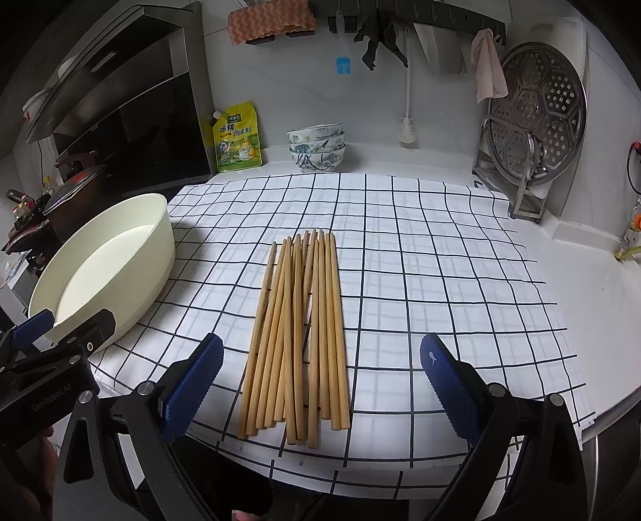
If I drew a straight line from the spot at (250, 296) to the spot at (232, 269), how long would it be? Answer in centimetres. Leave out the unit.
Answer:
5.7
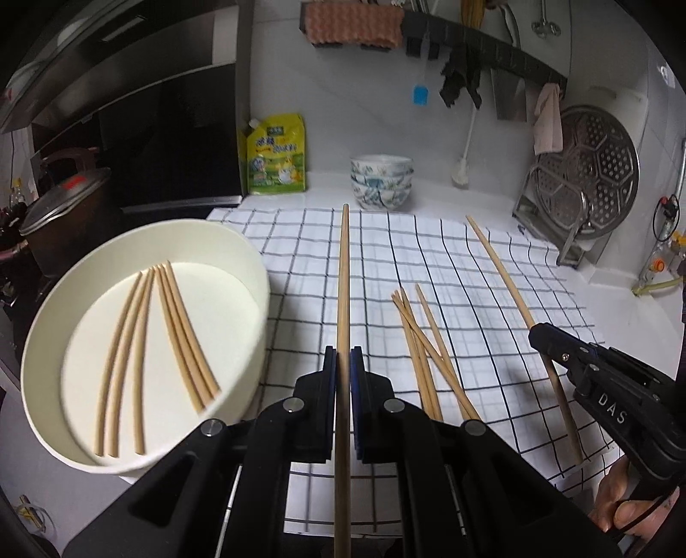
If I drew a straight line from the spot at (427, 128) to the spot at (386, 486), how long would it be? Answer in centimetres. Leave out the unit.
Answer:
59.8
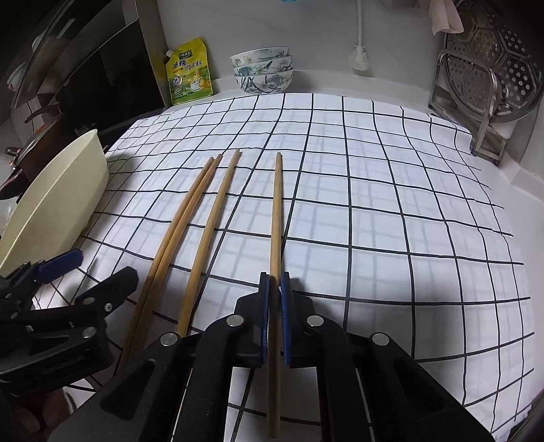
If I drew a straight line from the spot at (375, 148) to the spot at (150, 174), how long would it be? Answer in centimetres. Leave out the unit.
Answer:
28.0
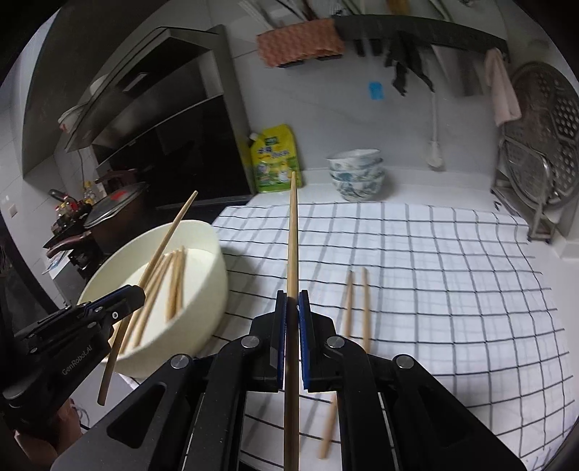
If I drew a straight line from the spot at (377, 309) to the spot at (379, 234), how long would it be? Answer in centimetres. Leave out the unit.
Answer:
15.2
